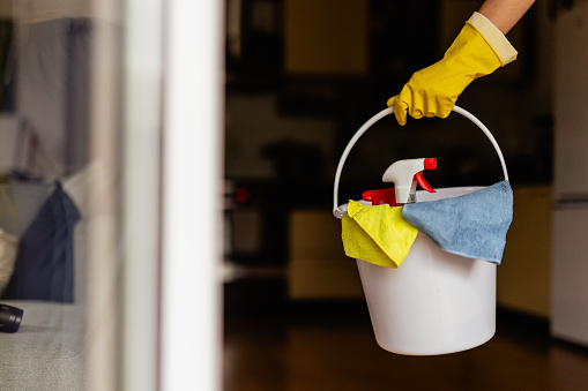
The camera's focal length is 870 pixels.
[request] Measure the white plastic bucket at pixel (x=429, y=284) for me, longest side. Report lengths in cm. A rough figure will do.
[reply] About 41 cm.
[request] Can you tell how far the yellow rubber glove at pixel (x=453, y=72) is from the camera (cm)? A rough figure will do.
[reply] About 145 cm.
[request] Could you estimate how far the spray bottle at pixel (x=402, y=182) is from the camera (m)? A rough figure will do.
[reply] About 1.41 m.
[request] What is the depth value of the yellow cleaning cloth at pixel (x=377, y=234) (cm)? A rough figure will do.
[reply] About 134 cm.
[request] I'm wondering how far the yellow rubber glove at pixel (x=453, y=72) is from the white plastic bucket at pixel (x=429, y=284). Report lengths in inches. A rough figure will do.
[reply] About 14 in.
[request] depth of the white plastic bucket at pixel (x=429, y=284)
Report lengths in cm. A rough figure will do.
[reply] About 140 cm.
